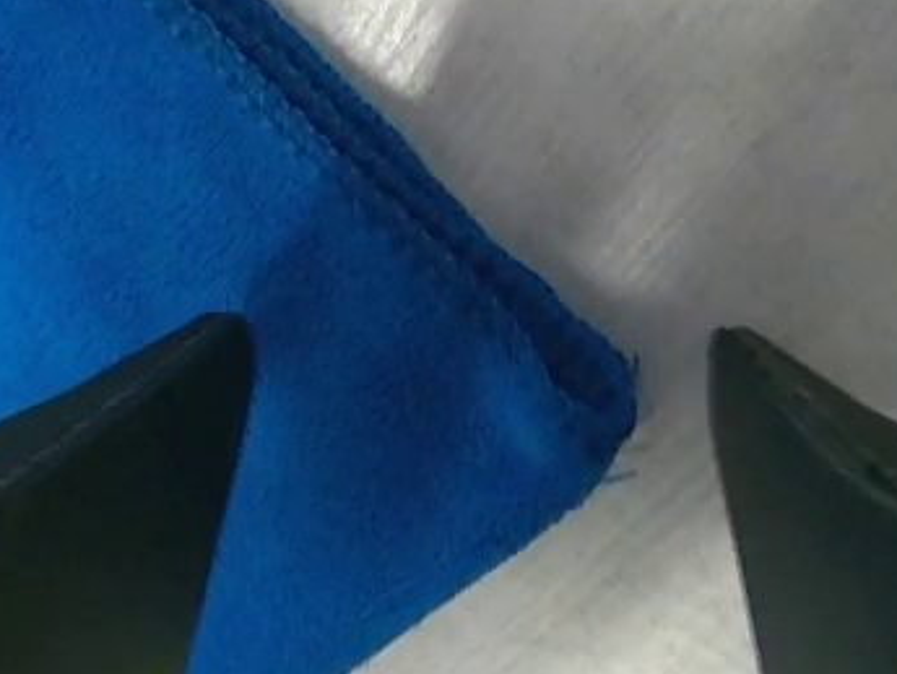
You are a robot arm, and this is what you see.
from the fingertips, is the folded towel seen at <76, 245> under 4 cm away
No
